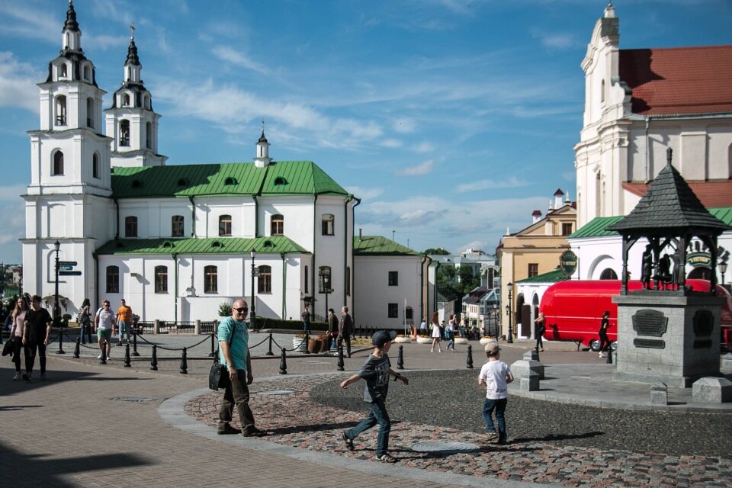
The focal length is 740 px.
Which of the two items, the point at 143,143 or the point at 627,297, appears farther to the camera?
the point at 143,143

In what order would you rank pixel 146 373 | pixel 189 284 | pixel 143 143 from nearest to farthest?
pixel 146 373, pixel 189 284, pixel 143 143

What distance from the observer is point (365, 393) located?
384 inches

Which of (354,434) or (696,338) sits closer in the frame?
(354,434)

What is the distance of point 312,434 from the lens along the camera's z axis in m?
11.3

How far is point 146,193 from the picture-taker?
204ft

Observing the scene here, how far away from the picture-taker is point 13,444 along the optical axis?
10.1 meters

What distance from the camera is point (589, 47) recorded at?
5022 cm

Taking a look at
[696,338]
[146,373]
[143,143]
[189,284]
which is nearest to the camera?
[696,338]

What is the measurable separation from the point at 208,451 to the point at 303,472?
5.83 ft

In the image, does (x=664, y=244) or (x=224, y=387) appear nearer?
(x=224, y=387)

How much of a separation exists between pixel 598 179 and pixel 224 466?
43.3 metres

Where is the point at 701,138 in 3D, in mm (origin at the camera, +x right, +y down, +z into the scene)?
(20204, -6367, 44469)

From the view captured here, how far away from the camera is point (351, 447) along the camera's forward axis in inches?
399

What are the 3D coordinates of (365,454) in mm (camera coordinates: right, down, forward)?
(-5, 2817, 9891)

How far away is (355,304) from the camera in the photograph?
66.0 metres

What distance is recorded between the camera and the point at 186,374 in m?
20.2

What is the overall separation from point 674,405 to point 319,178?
161 ft

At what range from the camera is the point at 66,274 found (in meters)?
52.8

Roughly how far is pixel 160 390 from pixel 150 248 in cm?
4461

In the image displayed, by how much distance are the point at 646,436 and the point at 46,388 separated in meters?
12.4

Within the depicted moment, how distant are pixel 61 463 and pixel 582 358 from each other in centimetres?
2213

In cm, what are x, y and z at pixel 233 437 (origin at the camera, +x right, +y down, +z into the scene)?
(-196, 287, 1095)
